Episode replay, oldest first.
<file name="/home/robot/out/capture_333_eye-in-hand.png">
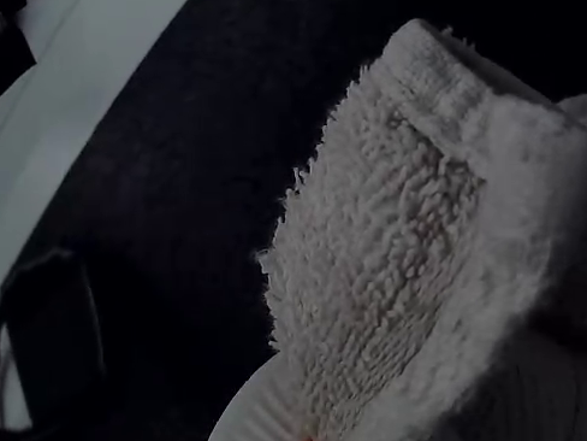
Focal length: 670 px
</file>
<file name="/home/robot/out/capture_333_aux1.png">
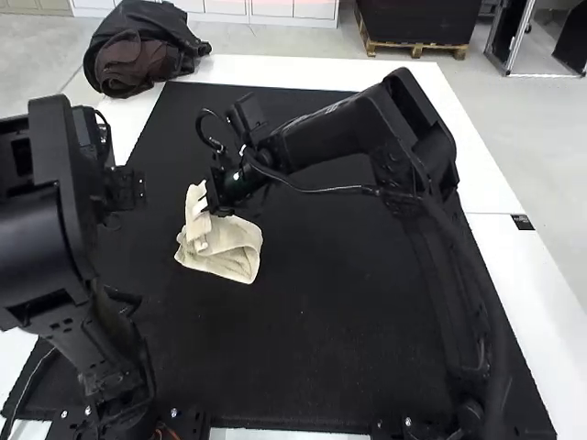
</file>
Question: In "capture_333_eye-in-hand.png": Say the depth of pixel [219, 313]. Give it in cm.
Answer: 28.0 cm

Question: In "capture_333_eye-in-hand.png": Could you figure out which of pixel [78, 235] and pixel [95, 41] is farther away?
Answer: Pixel [95, 41]

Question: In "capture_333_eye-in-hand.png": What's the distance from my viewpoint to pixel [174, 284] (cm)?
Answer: 30.5 cm

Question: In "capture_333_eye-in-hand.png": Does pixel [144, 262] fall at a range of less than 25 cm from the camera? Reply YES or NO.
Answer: NO

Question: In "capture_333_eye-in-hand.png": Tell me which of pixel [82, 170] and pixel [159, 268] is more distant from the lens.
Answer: Pixel [82, 170]

